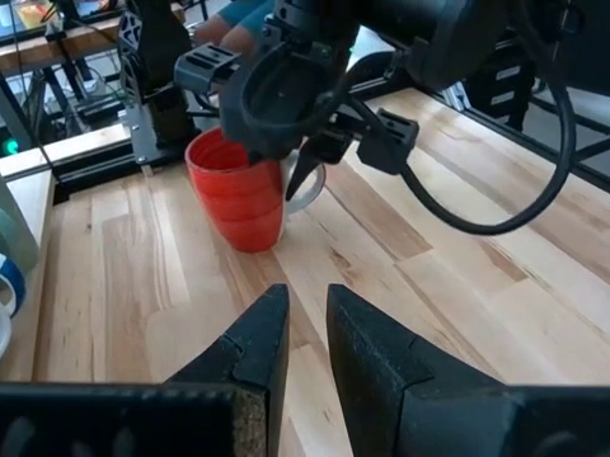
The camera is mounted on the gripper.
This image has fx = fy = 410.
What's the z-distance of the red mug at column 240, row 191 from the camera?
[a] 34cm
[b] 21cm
a
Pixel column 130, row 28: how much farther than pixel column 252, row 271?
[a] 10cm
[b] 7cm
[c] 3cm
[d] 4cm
b
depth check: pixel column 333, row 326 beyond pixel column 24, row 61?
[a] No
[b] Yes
a
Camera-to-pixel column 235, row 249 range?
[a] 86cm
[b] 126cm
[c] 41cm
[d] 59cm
c
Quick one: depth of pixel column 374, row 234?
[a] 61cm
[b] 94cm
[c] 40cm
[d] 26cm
c
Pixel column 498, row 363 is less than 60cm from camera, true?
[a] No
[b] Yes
b
